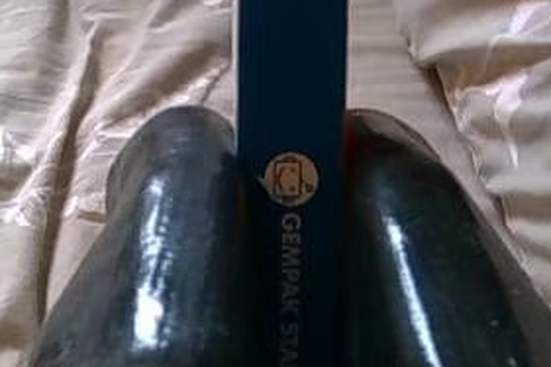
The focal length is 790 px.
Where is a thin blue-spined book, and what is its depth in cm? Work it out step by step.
Position in the image: (293, 34)
Opposite edges: (236, 122), (342, 122)
Size in the image = 342 - 236 = 106 px
Physical size ≈ 1.0 cm
Distance = focal length * physical size / size in the image = 790 * 1.0 / 106 = 7.5 cm
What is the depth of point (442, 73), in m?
0.479
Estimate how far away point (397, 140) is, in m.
0.079
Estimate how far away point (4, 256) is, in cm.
43.4
